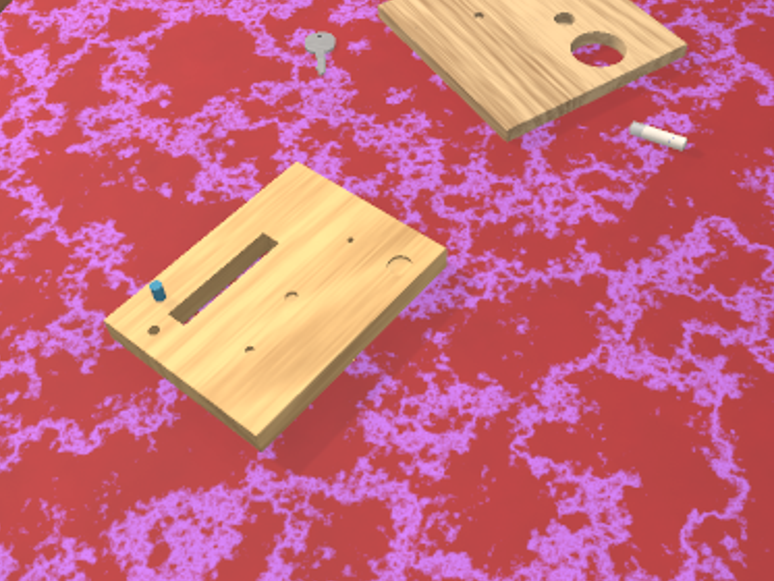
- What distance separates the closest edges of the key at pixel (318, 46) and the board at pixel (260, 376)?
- 0.122 m.
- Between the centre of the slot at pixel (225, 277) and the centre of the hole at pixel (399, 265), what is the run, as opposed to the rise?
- 0.120 m.
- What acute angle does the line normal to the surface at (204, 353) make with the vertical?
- 0°.
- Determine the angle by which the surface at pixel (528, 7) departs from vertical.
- 90°.
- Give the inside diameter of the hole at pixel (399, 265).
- 0.017 m.
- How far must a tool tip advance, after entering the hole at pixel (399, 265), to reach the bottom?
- 0.003 m.
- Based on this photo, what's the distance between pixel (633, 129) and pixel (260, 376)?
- 0.353 m.
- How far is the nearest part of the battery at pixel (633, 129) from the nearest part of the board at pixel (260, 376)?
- 0.193 m.
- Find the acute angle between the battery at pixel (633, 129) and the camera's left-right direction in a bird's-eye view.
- 30°.
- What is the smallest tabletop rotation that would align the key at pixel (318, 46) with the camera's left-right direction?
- 87°.
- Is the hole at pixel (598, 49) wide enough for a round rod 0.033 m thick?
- Yes.
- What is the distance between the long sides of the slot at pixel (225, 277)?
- 0.016 m.
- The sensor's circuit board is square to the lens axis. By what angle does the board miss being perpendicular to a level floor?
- 52°.
